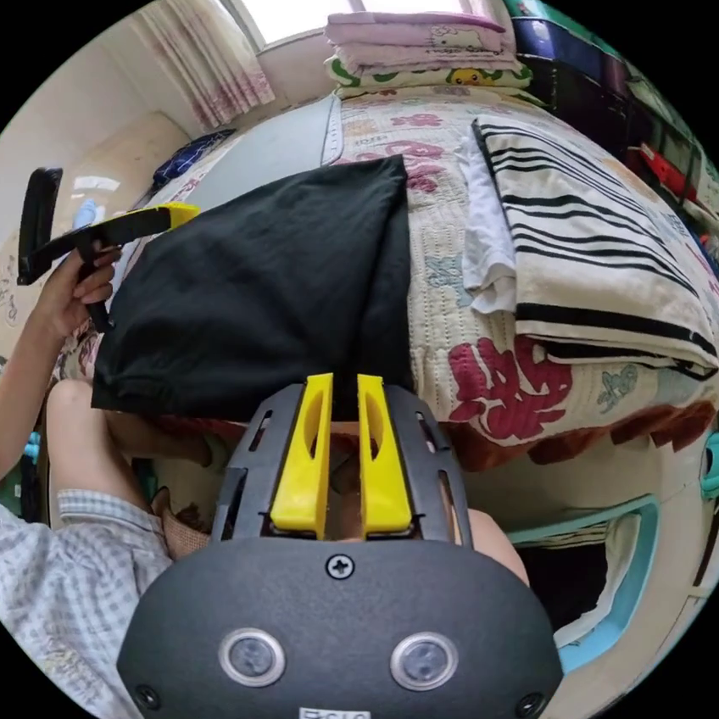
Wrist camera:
- Report the depth value at the point at 393,307. Report lengths in m.
= 0.261
- How distant is the point at 538,320 from the point at 393,307? Report lengths in m.
= 0.149
- The point at 503,441 is it farther from camera than the point at 538,320? Return a boolean.
= True
- Is the point at 365,280 farther from the camera than the point at 181,435, or is it the other way around?
= point at 181,435
